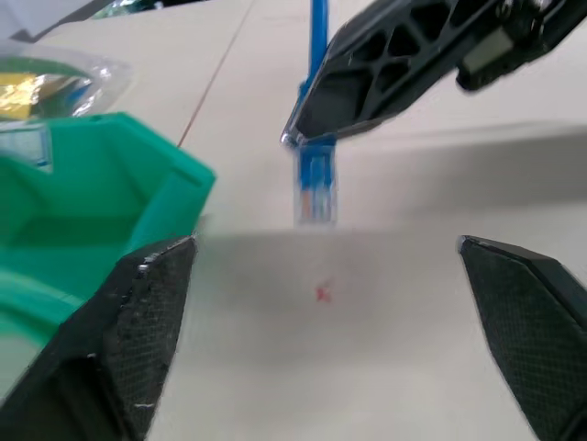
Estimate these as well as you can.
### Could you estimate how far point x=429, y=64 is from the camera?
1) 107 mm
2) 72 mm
1

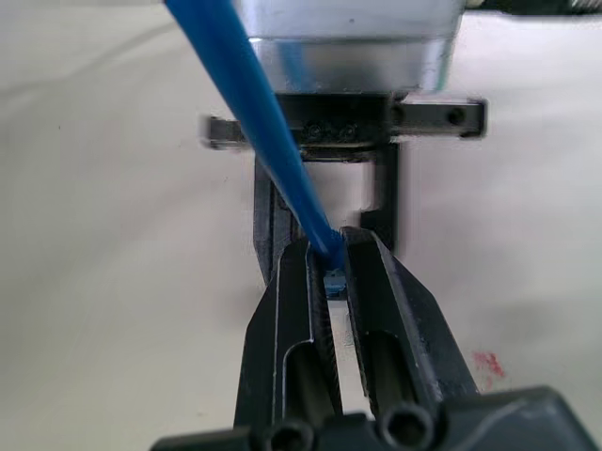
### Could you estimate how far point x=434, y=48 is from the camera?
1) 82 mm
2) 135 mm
1

